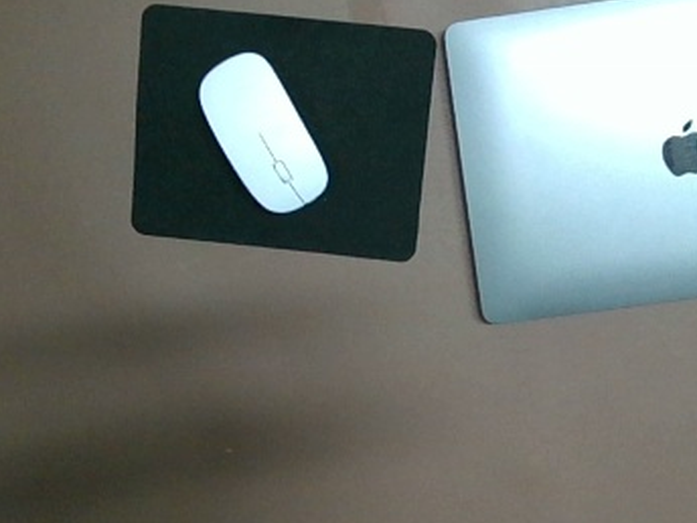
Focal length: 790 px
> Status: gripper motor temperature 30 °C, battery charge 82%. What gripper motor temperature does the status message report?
The reported gripper motor temperature is 30 °C.
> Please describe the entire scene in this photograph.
A white computer mouse rests on a black mouse pad on a plain brown surface. To the right is a silver laptop with a dark apple logo, partly cut off by the edge of the picture. Soft shadows fall across the otherwise empty lower part of the surface.
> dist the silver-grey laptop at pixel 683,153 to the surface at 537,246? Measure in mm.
118 mm.
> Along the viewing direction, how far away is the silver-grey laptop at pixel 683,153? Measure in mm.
518 mm.
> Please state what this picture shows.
The picture shows a white mouse on a black mat beside a silver laptop on a brown surface.
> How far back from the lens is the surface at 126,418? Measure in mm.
605 mm.
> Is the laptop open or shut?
The laptop is shut.
